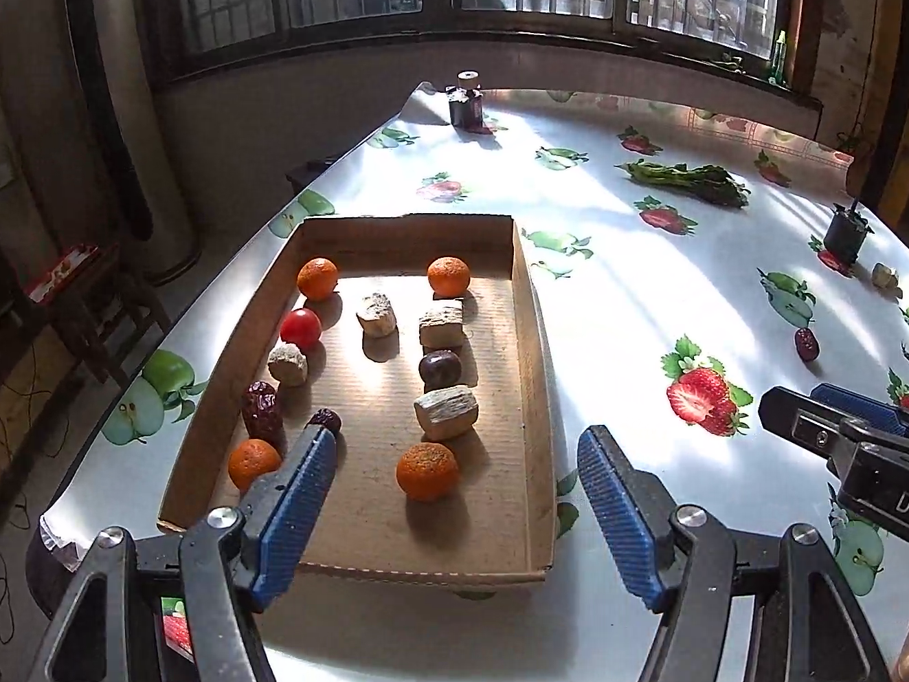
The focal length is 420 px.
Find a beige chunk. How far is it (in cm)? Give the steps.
Position in the image: (446, 413)
Edge pixels: (417, 420), (477, 405)
Apparent span = √((477 − 417)² + (420 − 405)²) = 62 px
Real span ≈ 3.5 cm
Distance from the camera = focal length × real span ÷ apparent span = 420 × 3.5 ÷ 62 = 23.7 cm
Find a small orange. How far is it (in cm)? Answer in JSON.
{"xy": [427, 472], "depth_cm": 20.5}
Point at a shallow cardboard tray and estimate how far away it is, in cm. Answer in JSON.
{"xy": [492, 534], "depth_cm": 20.3}
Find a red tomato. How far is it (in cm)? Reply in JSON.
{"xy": [301, 329], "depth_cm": 28.7}
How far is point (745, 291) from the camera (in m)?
0.343
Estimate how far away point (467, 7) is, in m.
1.186
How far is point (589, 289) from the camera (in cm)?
35.0
